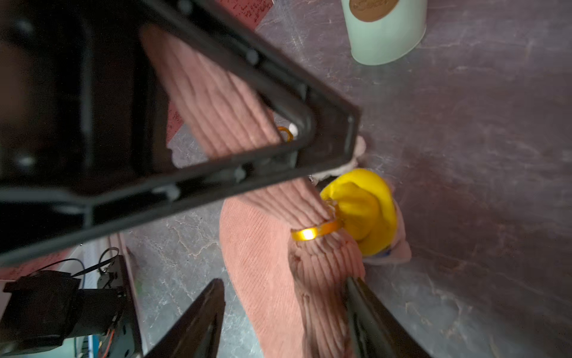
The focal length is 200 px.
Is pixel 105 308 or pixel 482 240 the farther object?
pixel 105 308

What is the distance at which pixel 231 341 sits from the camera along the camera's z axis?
0.247 m

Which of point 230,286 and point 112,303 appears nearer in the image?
point 230,286

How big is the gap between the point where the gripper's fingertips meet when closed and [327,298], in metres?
0.021

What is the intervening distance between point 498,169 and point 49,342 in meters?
0.561

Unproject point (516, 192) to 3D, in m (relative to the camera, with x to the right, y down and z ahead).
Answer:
(0.210, 0.015, 0.179)

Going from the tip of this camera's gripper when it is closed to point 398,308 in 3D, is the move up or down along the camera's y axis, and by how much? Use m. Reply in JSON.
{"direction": "down", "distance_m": 0.065}

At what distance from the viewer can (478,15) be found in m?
0.262

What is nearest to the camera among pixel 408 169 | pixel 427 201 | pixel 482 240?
pixel 482 240

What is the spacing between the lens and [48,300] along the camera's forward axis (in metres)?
0.272

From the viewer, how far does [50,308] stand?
0.270 m

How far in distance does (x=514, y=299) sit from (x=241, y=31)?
0.825 feet

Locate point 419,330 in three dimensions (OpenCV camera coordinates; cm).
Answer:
(11.9, 12.6, 17.4)

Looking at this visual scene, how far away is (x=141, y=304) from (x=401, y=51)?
0.561 meters

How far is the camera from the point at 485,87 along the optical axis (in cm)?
22.5

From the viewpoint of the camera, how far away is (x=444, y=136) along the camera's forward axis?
0.738ft

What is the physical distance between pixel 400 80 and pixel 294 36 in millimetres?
271

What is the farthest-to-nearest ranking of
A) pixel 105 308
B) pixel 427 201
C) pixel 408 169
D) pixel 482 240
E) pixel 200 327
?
pixel 105 308 > pixel 408 169 > pixel 427 201 > pixel 482 240 > pixel 200 327

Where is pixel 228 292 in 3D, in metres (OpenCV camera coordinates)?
(-0.074, 0.150, 0.274)

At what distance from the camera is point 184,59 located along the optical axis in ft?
0.169

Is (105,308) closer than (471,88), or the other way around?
(471,88)

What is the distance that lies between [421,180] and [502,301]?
108 mm

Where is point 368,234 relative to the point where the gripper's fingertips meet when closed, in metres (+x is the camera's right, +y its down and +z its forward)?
(0.053, -0.016, 0.030)

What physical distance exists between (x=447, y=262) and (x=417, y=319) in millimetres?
55

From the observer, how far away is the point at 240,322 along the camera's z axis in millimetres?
251

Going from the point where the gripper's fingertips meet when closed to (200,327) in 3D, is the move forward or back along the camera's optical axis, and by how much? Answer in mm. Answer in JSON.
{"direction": "back", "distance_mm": 28}

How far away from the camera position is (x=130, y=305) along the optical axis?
0.349 meters
